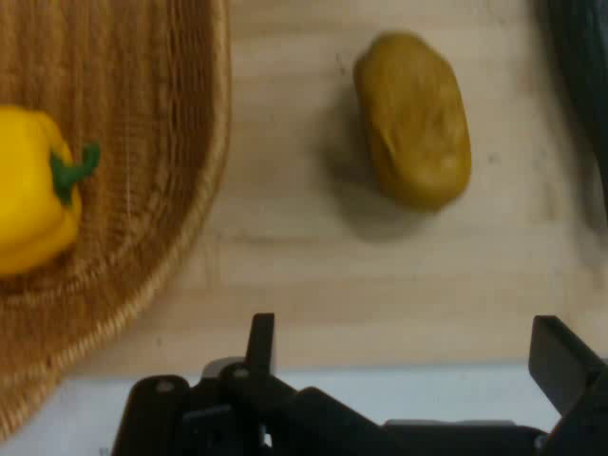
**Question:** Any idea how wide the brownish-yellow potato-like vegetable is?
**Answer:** 4.7 centimeters

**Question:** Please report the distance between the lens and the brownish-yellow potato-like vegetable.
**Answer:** 27.6 centimeters

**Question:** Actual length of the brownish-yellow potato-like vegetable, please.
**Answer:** 8.9 centimeters

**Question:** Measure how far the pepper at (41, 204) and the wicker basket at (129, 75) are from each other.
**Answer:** 10.7 centimeters

